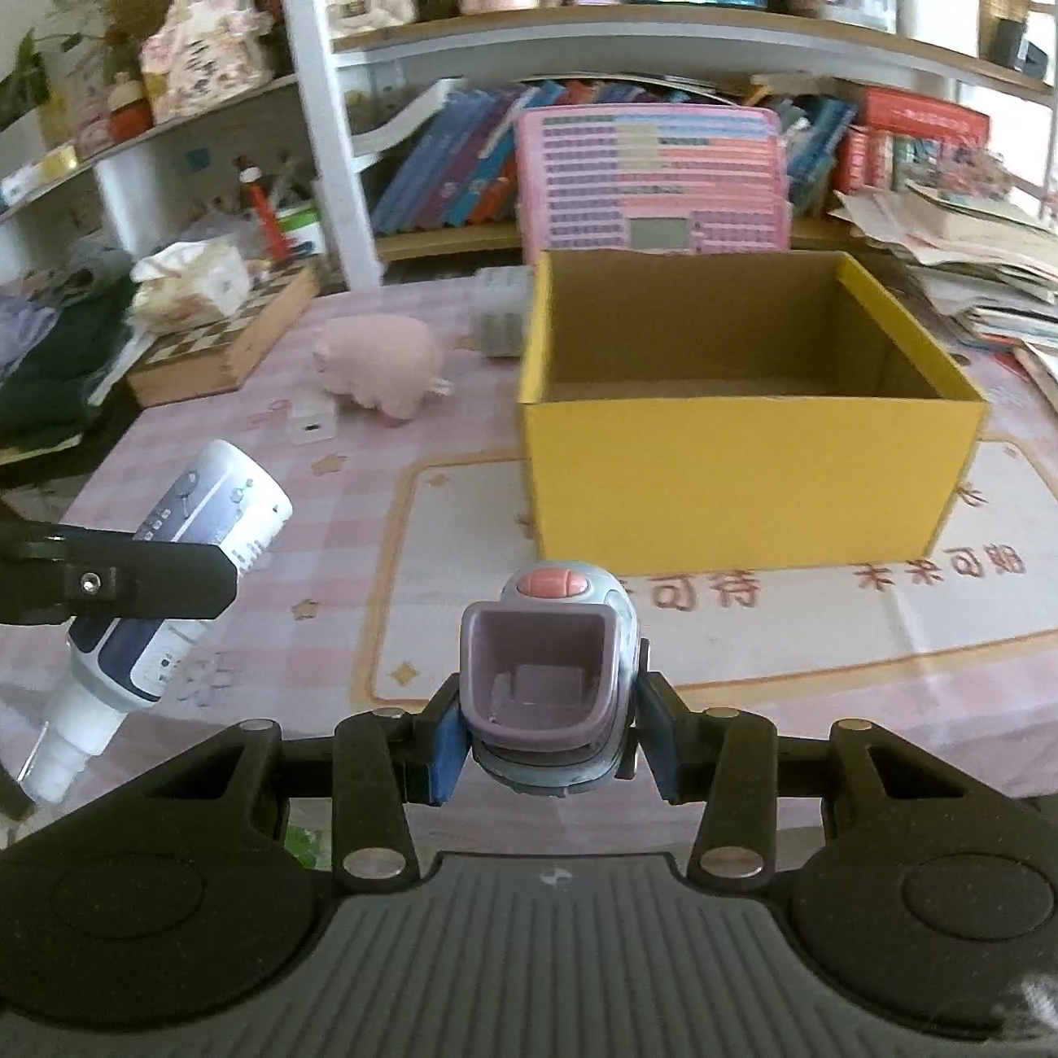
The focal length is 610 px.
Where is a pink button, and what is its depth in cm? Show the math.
Location: (547, 582)
Endpoints: (518, 583), (588, 583)
Apparent span = 588 - 518 = 70 px
Physical span ≈ 1.7 cm
Depth = focal length * physical span / apparent span = 610 * 1.7 / 70 = 14.8 cm
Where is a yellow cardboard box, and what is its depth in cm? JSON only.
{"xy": [719, 409], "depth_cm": 25.9}
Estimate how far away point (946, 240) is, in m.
0.493
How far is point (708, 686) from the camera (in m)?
0.291
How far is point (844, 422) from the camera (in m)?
0.260
